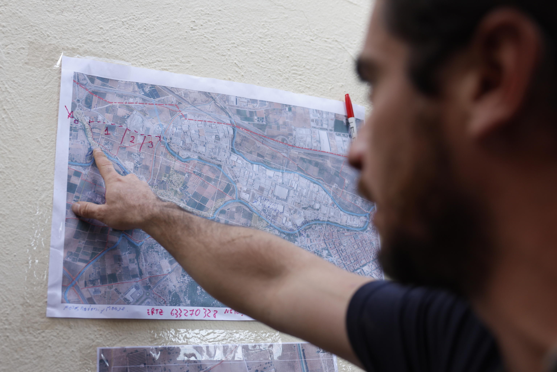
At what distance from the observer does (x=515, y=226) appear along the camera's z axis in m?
0.31

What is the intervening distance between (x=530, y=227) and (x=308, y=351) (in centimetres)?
58

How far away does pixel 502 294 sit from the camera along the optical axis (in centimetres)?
33

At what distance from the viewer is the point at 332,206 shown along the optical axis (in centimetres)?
89

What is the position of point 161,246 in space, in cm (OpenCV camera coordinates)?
(-21, 11, 70)

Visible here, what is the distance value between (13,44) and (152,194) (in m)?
0.36

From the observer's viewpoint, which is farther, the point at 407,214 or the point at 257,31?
the point at 257,31

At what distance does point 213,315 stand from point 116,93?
1.49ft

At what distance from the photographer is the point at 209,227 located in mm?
636

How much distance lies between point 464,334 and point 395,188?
0.26m

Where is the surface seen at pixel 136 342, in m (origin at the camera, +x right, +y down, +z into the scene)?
(-0.24, 0.27, 0.65)

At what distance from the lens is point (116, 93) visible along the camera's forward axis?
0.72 metres

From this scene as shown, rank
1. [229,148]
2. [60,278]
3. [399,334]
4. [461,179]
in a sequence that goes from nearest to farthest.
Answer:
[461,179] < [399,334] < [60,278] < [229,148]

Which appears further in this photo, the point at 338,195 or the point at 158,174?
the point at 338,195

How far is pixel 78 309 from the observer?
63 cm

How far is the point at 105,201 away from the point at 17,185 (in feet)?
0.46

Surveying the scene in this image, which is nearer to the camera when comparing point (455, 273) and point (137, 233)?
point (455, 273)

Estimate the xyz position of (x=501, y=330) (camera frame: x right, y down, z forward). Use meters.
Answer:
(0.21, 0.14, 0.37)

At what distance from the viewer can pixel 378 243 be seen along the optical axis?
932mm

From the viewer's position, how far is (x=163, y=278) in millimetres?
697

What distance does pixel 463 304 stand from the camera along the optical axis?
52 cm

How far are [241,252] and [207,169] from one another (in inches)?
9.0

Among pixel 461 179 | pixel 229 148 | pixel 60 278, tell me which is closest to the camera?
pixel 461 179
